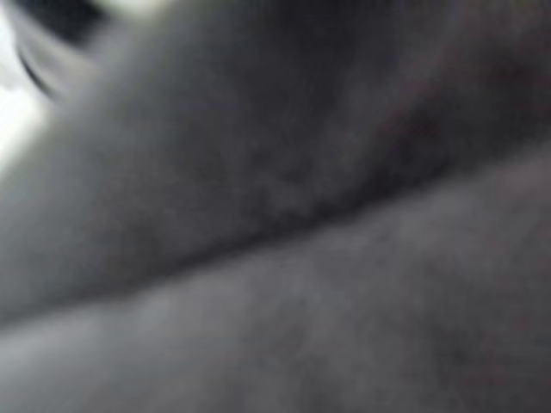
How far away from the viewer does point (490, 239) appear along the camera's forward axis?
7.5 centimetres

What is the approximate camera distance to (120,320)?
84 mm

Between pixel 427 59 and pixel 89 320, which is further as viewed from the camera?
pixel 427 59

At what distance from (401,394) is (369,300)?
0.147 ft

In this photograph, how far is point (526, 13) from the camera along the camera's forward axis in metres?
0.04

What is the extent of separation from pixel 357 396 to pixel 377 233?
59mm

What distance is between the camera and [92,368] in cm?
4.1

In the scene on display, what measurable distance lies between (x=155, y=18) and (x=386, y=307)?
3.97 inches

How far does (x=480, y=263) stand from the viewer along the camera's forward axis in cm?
7.5

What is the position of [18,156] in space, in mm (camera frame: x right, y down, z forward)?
(-44, -10, 42)

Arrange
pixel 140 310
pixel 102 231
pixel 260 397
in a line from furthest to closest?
pixel 140 310
pixel 102 231
pixel 260 397

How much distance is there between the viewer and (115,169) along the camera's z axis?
81 mm

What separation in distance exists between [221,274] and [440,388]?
2.82 inches

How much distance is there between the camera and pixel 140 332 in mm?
75

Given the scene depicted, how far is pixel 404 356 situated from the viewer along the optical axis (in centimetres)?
3.8

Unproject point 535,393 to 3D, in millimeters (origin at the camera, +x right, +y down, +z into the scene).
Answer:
(30, 21, 31)

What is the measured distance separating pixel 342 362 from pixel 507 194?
5.1 centimetres

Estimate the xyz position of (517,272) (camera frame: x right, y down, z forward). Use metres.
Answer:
(0.032, 0.008, 0.036)

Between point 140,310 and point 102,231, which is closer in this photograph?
point 102,231

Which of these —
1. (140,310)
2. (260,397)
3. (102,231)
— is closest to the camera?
(260,397)

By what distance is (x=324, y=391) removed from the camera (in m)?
0.04

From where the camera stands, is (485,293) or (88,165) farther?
(485,293)
